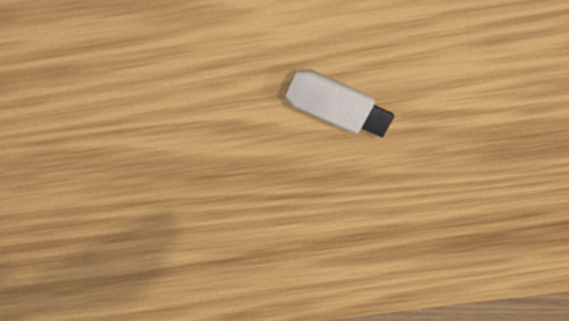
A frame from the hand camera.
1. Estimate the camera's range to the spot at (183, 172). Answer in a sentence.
The range from the camera to the spot at (183, 172) is 0.30 m.
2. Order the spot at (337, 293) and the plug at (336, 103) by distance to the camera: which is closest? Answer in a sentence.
Out of the spot at (337, 293) and the plug at (336, 103), closest to the camera is the plug at (336, 103).
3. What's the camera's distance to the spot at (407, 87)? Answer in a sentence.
The range from the camera to the spot at (407, 87) is 0.28 m.
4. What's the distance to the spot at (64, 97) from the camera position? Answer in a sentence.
Looking through the camera, the spot at (64, 97) is about 0.28 m away.
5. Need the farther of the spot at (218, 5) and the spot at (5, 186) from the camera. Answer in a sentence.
Between the spot at (218, 5) and the spot at (5, 186), the more distant from the lens is the spot at (5, 186).
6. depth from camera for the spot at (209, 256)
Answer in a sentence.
The depth of the spot at (209, 256) is 0.32 m.
